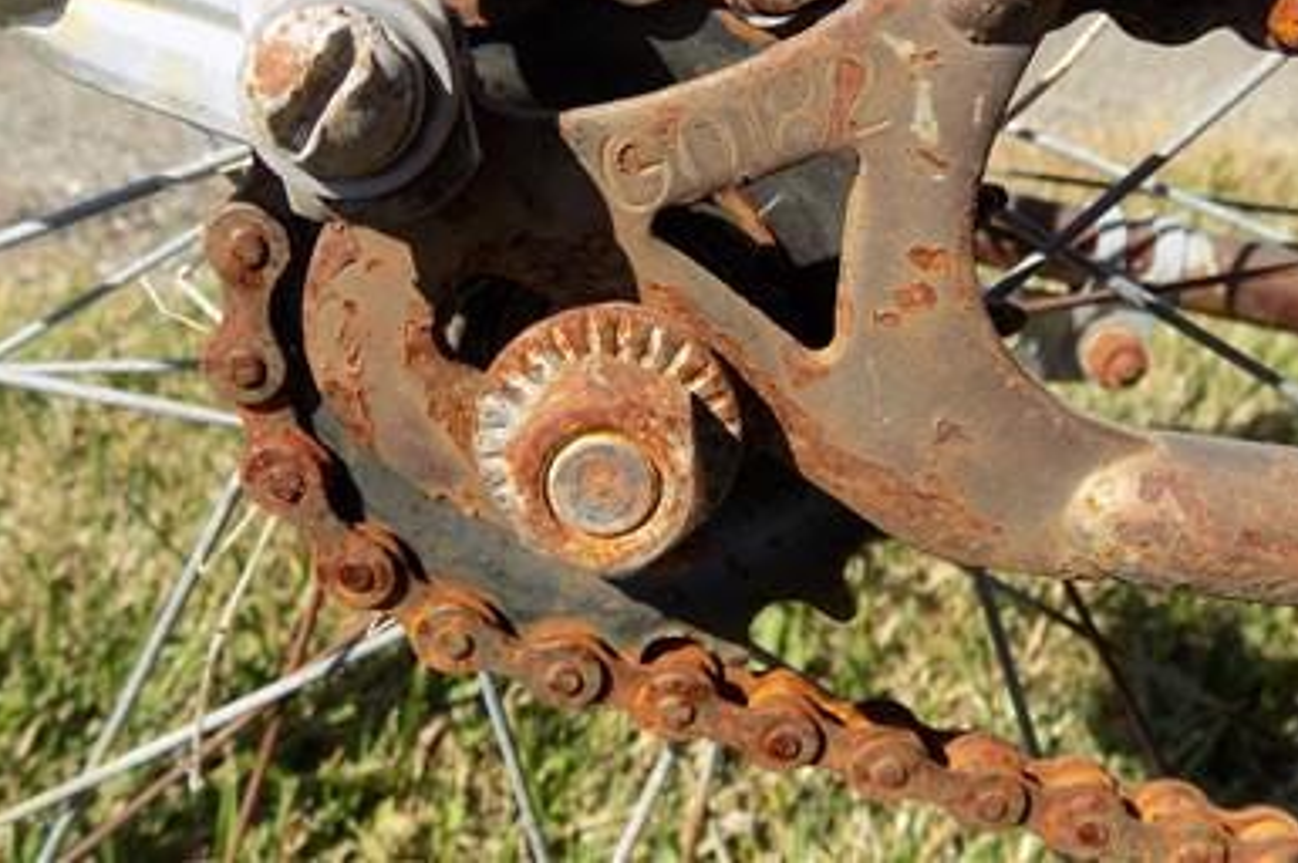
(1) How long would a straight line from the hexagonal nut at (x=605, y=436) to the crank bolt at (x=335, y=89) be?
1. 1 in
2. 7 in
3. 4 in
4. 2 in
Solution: 4.
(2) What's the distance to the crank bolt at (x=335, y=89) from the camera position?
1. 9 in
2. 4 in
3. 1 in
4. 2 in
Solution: 1.
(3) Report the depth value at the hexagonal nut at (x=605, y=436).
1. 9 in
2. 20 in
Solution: 1.
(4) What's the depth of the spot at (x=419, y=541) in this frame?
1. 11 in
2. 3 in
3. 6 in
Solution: 1.
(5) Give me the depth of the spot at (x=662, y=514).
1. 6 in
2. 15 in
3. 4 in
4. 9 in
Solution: 4.
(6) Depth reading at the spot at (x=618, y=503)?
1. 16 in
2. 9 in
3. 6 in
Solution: 2.
